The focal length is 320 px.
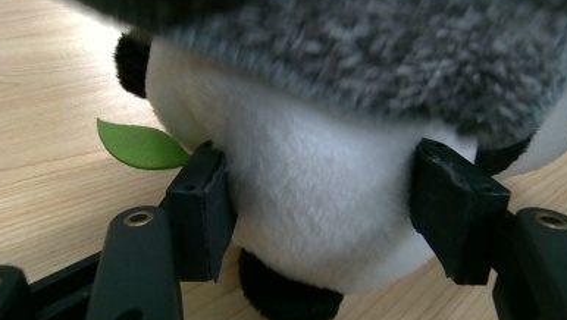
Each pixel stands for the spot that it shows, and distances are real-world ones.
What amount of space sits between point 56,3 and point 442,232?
0.30m

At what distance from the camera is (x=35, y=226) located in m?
0.13

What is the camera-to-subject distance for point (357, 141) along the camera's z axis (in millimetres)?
77

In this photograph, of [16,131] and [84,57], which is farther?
[84,57]

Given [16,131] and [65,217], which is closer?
[65,217]

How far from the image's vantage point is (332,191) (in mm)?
75

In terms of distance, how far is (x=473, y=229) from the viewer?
0.06 metres

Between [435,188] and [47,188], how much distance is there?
6.32 inches

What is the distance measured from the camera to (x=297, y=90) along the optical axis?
72mm

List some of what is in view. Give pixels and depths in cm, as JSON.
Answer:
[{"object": "panda plush", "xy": [307, 200], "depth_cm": 7.6}]

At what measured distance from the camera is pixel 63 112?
177mm

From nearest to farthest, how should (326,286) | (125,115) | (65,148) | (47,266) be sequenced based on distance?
(326,286) < (47,266) < (65,148) < (125,115)

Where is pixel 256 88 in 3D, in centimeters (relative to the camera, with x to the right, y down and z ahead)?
(-0.6, -1.6, 7.3)

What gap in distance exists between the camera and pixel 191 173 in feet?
0.23

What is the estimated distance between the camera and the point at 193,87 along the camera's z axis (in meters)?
0.09

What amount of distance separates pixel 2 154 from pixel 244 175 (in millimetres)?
143

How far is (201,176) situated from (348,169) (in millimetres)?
34

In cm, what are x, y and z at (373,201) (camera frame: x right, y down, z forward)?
(2.2, 1.0, 7.8)
